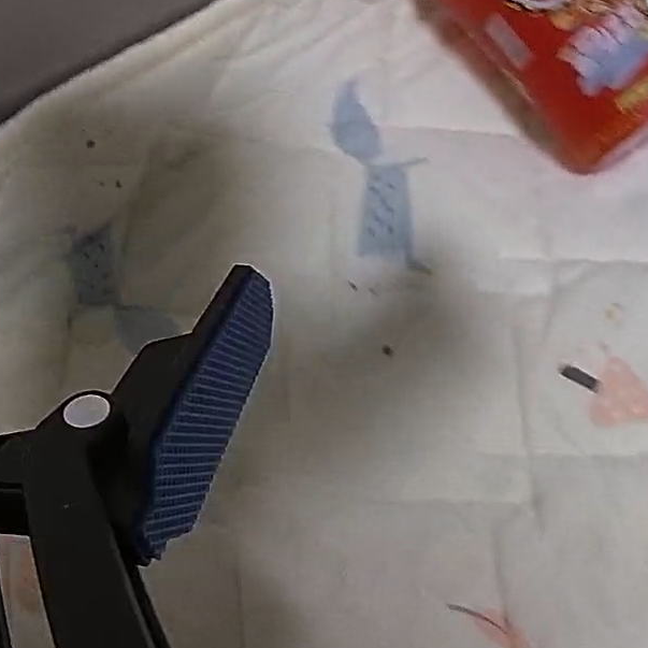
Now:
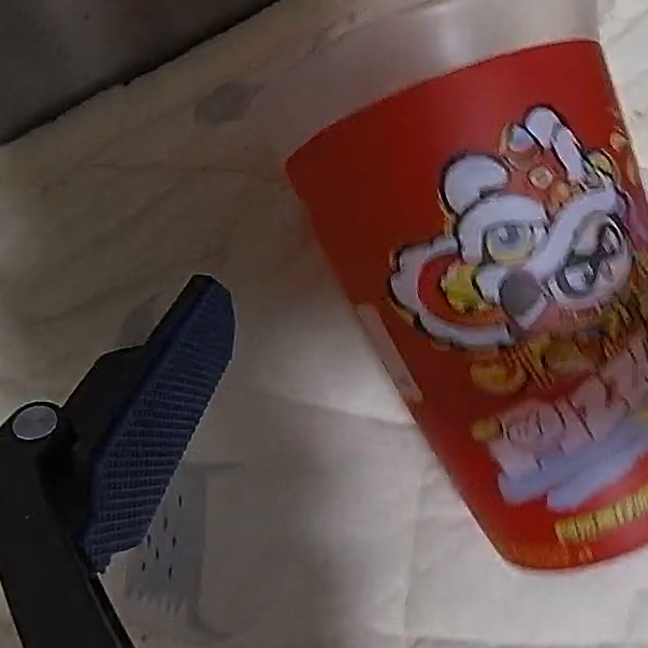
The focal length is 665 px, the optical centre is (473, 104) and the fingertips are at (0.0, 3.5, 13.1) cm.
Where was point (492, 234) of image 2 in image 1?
out of view
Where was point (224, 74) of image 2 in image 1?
out of view
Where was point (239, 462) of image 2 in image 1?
[423, 158]
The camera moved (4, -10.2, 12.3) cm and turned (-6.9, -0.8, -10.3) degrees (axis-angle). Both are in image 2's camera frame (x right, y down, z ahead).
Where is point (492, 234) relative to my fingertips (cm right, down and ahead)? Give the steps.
Match in image 1: out of view, so can't triangulate
Depth ≈ 11.4 cm
Right of the camera = (x - centre x) * depth / focal length = (492 - 473) * 11.4 / 665 = 0.3 cm
Down from the camera = (y - centre y) * depth / focal length = (234 - 104) * 11.4 / 665 = 2.2 cm
From the fingertips = (right, down, depth) - fingertips = (0.3, 2.2, 11.4) - (0.0, 3.5, 13.1) = (0.3, -1.3, -1.7) cm
Between the fingers? maybe
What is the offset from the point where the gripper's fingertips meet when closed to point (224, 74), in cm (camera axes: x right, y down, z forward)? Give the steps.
Match in image 1: out of view, so can't triangulate
Depth ≈ 14.1 cm
Right of the camera ≈ -5.6 cm
Down from the camera ≈ -0.7 cm
From the fingertips = (right, down, depth) - fingertips = (-5.6, -0.7, 14.1) - (0.0, 3.5, 13.1) = (-5.6, -4.2, 1.0) cm
Between the fingers? no
